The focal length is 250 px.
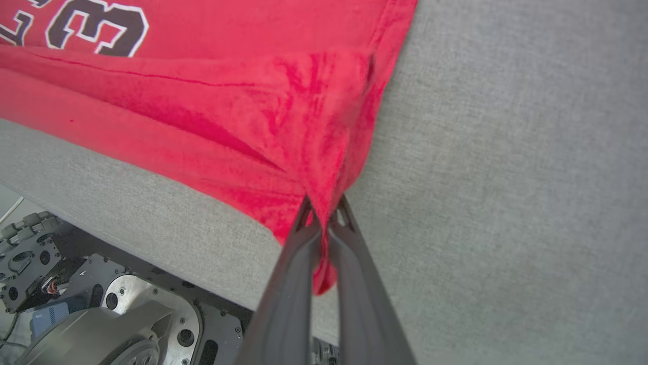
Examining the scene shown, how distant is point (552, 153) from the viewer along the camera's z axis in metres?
0.131

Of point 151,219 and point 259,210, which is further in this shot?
point 151,219

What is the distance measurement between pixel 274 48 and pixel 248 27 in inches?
0.86

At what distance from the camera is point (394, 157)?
0.142 m

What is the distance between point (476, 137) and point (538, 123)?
0.035 metres

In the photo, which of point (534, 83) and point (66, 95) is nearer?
point (534, 83)

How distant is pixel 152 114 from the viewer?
15.4 cm

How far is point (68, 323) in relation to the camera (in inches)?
11.39

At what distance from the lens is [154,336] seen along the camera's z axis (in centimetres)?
33.9

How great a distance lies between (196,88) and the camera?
0.479ft

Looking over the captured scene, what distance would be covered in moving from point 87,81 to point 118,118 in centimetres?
3.8

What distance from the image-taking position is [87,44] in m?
0.161

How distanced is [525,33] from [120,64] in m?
0.247

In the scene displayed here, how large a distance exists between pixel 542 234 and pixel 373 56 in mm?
137

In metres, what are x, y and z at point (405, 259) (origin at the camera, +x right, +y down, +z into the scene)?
(0.049, 0.047, 0.143)

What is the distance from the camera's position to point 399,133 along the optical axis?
5.58 inches

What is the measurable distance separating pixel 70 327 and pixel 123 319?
0.057 metres

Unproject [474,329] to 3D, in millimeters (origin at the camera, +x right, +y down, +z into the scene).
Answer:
(89, 87, 138)

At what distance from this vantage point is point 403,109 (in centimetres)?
14.1

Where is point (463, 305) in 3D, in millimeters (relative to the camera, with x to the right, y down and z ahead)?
(82, 73, 139)

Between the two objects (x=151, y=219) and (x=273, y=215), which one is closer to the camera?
(x=273, y=215)
